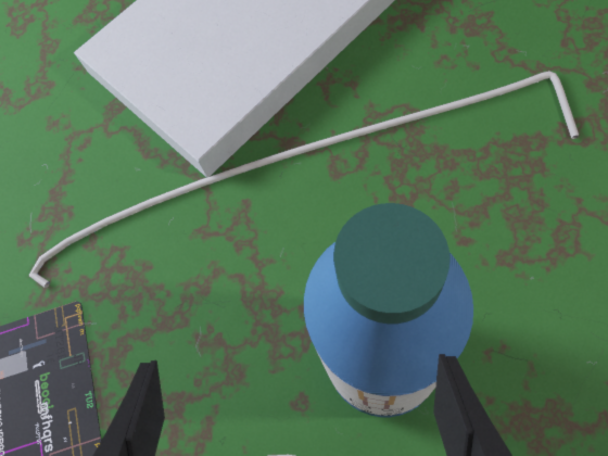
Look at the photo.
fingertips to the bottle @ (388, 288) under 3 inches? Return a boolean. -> true
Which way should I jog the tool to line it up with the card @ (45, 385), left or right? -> left
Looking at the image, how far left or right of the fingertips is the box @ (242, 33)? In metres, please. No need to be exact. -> left: 0.03 metres
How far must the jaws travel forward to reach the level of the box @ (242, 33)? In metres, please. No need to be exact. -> approximately 0.27 metres
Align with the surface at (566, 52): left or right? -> right
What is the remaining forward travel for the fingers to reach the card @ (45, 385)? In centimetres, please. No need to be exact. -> approximately 14 centimetres
